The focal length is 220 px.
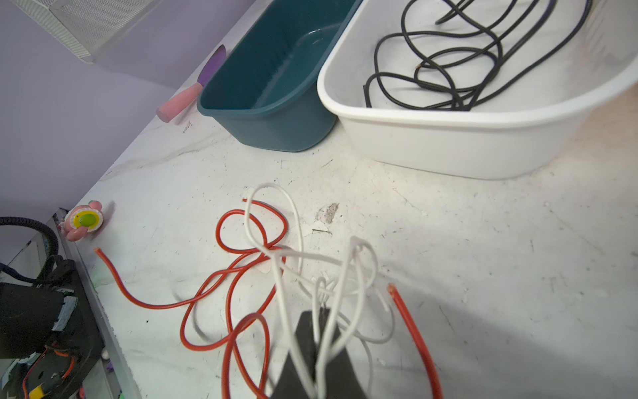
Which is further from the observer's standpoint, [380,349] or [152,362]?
[152,362]

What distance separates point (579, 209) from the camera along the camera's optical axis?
0.123m

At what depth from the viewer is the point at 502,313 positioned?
11.5 centimetres

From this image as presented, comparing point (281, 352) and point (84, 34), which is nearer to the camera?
point (281, 352)

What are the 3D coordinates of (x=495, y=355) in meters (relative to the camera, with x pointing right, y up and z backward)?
(0.088, -0.074, -0.109)

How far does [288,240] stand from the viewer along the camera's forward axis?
0.625 feet

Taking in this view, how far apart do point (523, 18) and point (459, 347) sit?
25.1 cm

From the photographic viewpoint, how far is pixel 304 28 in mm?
347

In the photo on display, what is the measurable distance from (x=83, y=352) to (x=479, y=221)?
0.355 metres

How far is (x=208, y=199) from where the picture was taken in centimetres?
26.4

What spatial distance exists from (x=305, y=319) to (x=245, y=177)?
19.8cm

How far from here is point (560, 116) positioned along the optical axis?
0.089 meters

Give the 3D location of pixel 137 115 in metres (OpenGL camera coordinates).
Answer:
(-0.406, 0.166, -0.510)

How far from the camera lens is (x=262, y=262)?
190 millimetres

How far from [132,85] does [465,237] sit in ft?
2.149

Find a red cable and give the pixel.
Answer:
[411,330]

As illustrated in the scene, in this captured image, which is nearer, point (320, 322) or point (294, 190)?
point (320, 322)

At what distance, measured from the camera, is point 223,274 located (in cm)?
19.8
